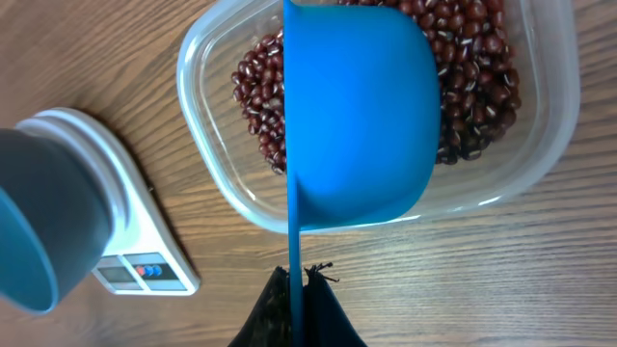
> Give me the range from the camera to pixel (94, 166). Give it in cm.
26.9
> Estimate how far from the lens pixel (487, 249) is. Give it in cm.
20.3
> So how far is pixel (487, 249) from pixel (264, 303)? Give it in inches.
7.3
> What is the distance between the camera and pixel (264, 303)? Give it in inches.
2.7
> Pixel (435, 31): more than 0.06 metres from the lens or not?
Yes.
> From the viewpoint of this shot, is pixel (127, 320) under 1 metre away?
Yes.
